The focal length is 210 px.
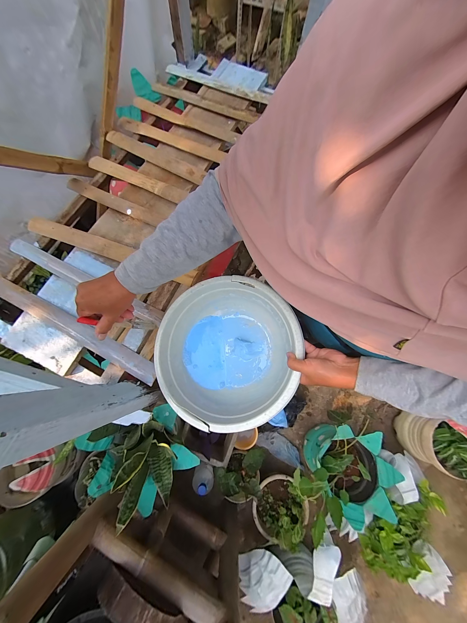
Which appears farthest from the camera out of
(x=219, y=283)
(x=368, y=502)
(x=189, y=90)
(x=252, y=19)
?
(x=252, y=19)

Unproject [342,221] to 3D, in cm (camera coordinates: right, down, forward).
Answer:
(10.6, -8.7, 20.0)

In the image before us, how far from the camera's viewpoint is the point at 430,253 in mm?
155

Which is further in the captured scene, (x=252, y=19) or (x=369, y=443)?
(x=252, y=19)

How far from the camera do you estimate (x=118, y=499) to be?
70.0 cm

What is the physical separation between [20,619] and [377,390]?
773mm

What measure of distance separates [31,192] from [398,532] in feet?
6.78

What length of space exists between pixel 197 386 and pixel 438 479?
4.961ft

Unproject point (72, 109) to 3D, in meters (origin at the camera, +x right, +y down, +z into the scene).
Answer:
(-0.677, -0.848, 0.868)

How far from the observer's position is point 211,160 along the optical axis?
0.61 m

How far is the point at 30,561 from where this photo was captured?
0.52 meters

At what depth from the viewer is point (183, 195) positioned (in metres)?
0.56

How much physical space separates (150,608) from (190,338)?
0.63 meters

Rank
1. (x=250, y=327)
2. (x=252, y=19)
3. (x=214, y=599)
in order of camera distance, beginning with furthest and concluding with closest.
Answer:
(x=252, y=19) → (x=214, y=599) → (x=250, y=327)

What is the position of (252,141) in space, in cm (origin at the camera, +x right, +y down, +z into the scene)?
(2.2, -19.4, 23.6)

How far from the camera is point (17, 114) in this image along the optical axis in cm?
75.7

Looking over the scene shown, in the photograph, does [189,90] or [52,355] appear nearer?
[52,355]

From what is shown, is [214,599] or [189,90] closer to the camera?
[214,599]

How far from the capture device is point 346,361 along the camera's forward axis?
13.04 inches

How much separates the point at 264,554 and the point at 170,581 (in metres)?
0.45

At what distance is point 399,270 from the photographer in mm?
176

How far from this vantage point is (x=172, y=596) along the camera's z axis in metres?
0.55

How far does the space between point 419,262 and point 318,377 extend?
0.23m
